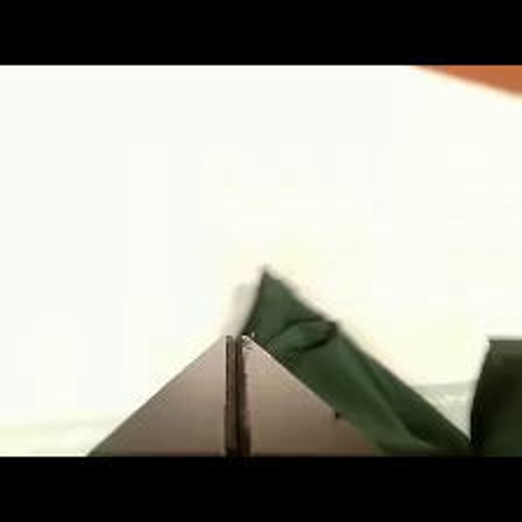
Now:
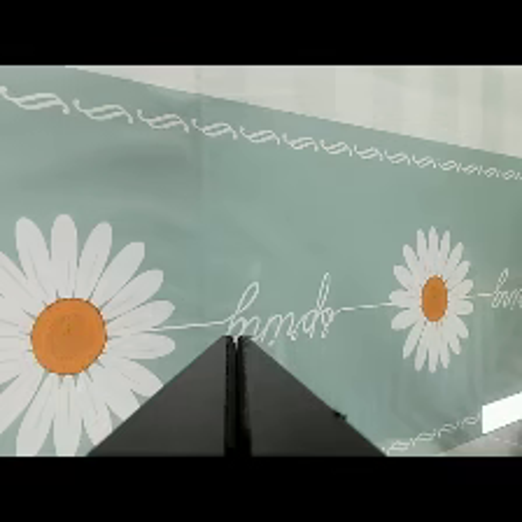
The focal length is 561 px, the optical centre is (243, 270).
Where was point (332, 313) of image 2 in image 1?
out of view
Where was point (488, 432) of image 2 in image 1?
out of view
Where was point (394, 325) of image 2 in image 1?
out of view
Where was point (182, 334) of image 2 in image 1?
out of view
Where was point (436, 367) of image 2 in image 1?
out of view
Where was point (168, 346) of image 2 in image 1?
out of view
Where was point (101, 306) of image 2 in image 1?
out of view
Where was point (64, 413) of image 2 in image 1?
out of view
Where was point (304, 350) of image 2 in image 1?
out of view
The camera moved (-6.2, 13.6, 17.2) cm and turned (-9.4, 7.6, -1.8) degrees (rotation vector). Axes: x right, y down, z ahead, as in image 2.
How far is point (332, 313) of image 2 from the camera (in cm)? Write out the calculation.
In image 1: out of view, so can't triangulate
Depth: about 39.1 cm
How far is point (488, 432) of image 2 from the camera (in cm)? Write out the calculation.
In image 1: out of view, so can't triangulate
Depth: about 52.1 cm
